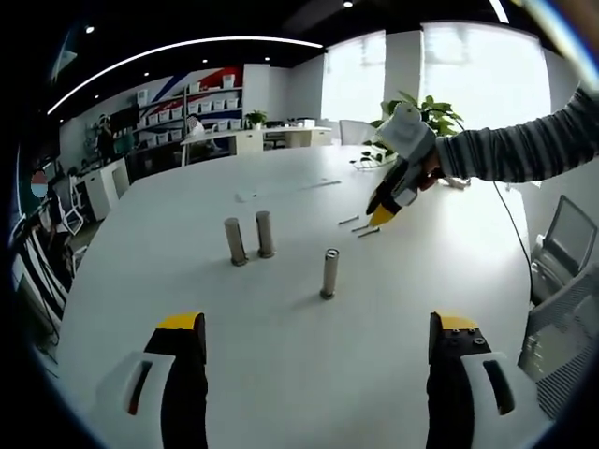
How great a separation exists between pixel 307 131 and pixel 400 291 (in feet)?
10.774

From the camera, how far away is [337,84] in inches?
126.95

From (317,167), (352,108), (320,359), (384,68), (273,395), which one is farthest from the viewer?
(352,108)

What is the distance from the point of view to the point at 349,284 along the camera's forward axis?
239 mm

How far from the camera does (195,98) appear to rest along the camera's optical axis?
3.434 meters

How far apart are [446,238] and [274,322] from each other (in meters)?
0.353

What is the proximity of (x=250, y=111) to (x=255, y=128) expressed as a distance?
210.8 cm

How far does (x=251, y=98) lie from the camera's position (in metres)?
4.148

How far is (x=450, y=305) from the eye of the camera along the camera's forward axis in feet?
0.656

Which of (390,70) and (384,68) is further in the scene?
(384,68)

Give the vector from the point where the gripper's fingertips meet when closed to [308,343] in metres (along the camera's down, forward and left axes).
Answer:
(0.052, 0.054, 0.007)

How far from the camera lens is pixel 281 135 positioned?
3.808 meters

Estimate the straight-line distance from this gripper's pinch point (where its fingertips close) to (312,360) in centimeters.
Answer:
7.3

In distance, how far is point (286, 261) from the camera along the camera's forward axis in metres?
0.272

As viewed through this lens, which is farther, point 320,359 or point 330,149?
point 330,149

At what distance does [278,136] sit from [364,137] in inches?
107.68

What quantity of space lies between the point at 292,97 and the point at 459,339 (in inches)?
231.93

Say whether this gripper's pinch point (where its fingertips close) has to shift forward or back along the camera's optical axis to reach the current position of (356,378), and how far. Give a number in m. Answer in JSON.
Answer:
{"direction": "forward", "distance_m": 0.021}

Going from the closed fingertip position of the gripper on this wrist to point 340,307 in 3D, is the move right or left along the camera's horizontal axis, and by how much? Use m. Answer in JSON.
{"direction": "right", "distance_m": 0.028}

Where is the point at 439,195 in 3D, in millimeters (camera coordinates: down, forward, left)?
(-116, 564, -428)

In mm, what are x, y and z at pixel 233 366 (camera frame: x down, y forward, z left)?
(126, 140, 73)

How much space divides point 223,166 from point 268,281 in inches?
26.02

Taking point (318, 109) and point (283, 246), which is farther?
point (318, 109)

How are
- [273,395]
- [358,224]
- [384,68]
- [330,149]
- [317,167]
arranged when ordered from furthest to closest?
[384,68] → [330,149] → [317,167] → [358,224] → [273,395]

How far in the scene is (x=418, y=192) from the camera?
1.834 feet

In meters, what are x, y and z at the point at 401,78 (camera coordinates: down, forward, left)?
(-2.093, 1.938, -1.224)

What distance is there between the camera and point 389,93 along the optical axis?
2196 mm
